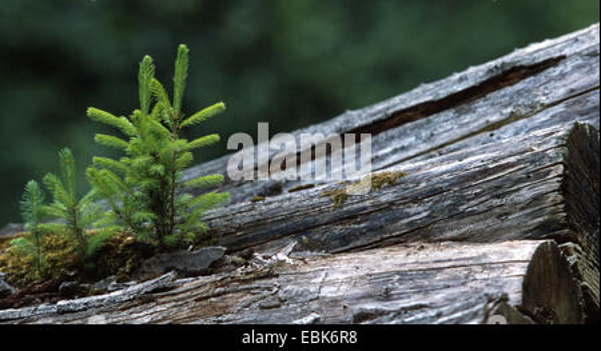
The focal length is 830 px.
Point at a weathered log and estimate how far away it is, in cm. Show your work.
Location: (464, 108)
Opposite edges: (187, 176), (596, 68)
Size in the image = √((596 - 187)² + (176 - 68)²) = 423 px
True size ≈ 59.4 cm
Distance from the camera = focal length · true size / size in the image = 830 · 59.4 / 423 = 116.6 cm
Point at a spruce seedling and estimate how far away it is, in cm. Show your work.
Location: (156, 162)
Opposite edges: (148, 58), (162, 247)
Size in the image = √((162 - 148)² + (247 - 58)²) = 190 px
True size ≈ 20.4 cm
Distance from the camera = focal length · true size / size in the image = 830 · 20.4 / 190 = 89.1 cm
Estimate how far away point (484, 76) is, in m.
1.193
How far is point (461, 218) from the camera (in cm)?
84.2
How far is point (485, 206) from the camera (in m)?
0.840
